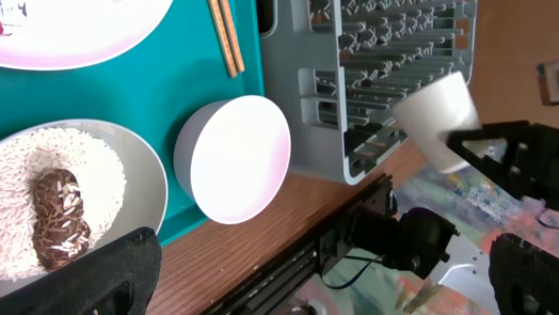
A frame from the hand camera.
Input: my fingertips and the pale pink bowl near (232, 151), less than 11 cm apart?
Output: Nope.
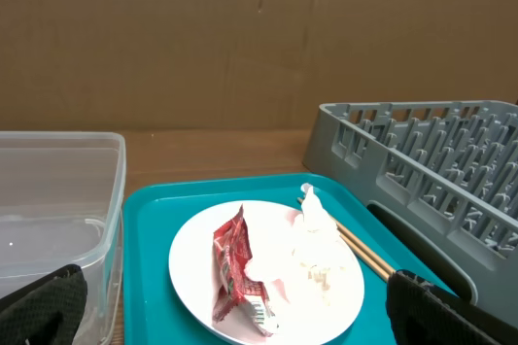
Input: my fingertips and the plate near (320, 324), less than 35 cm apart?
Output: Yep.
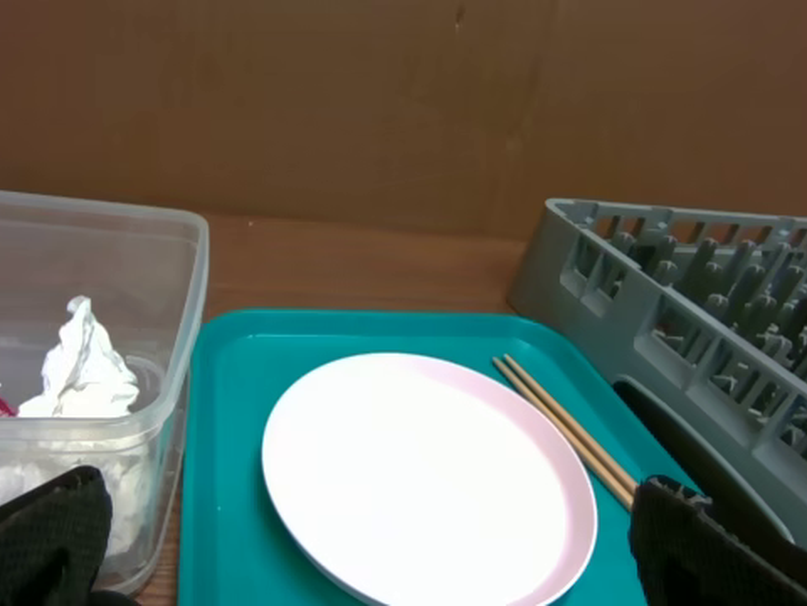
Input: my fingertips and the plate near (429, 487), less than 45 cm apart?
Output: Yep.
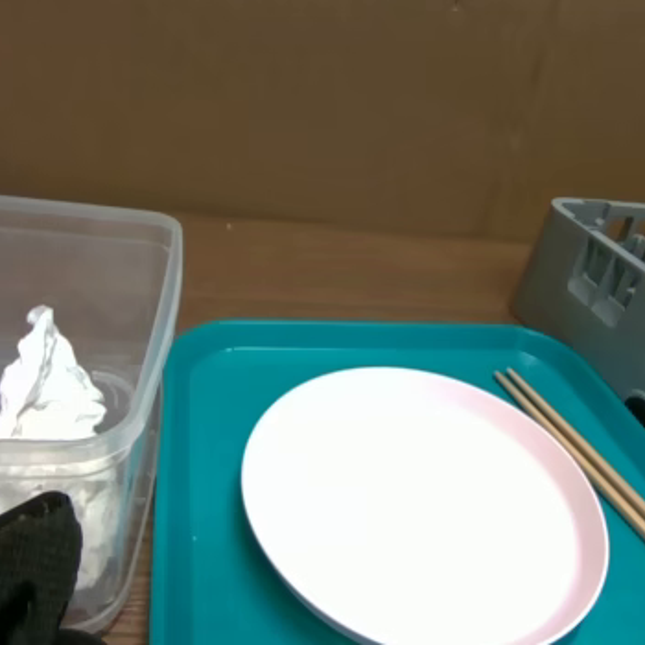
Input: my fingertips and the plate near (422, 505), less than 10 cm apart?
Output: Nope.
